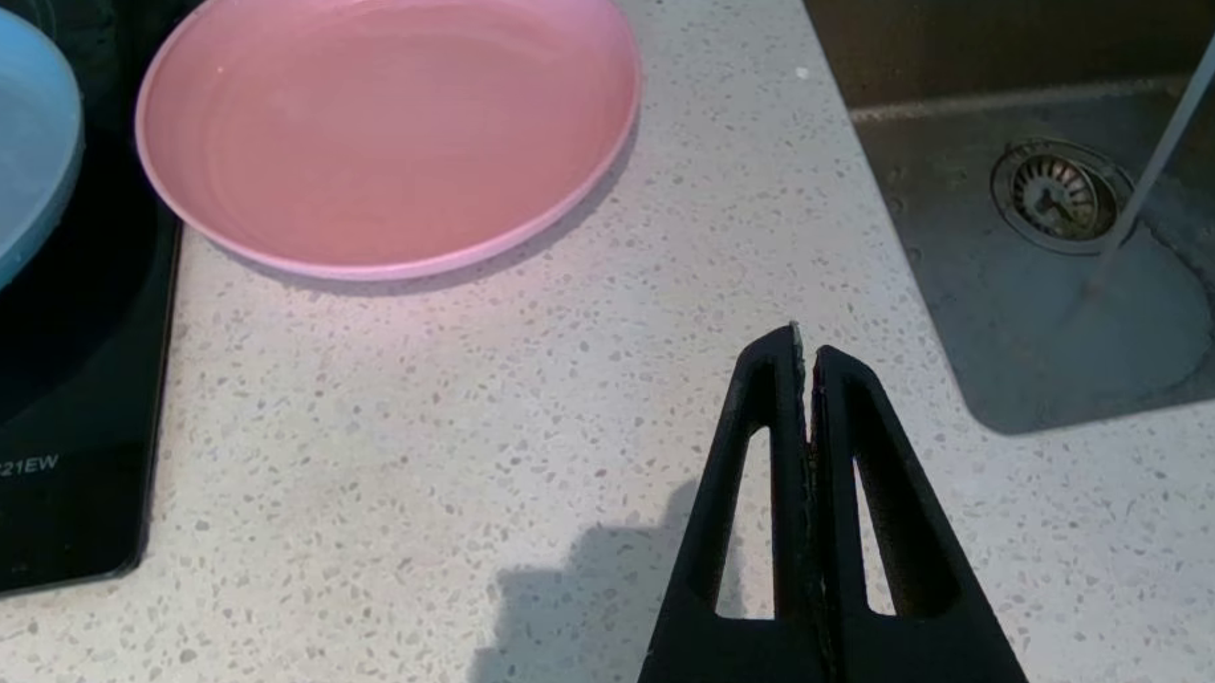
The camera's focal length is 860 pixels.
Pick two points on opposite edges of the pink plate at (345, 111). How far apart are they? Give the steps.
Actual span ≈ 18.9 cm
Opposite edges: (136, 135), (640, 79)
Span in the image = √((640 - 136)² + (135 - 79)²) = 507 px
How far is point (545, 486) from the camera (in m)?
0.281
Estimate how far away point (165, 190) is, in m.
0.303
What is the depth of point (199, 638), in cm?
25.3
